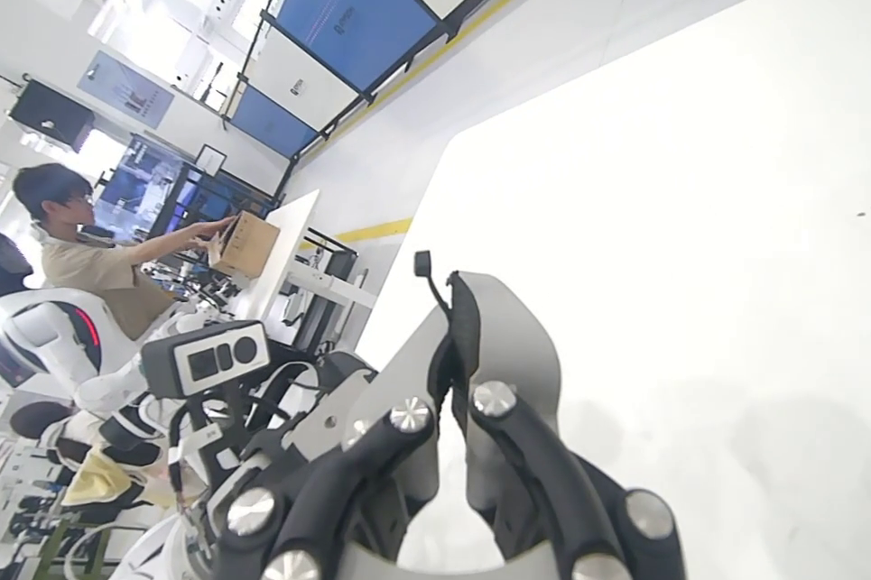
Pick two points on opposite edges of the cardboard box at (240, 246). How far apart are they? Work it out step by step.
True size ≈ 26.2 cm
Endpoints: (228, 274), (255, 216)
Size in the image = sqrt((255 - 228)^2 + (274 - 216)^2) = 64 px
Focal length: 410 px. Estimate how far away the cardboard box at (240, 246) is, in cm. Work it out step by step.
Depth = focal length * true size / size in the image = 410 * 26.2 / 64 = 167.8 cm
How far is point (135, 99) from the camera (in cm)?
423.5
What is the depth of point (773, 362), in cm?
23.8
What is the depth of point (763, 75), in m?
0.313
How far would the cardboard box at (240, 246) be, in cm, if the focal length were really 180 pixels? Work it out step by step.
Depth = focal length * true size / size in the image = 180 * 26.2 / 64 = 73.7 cm
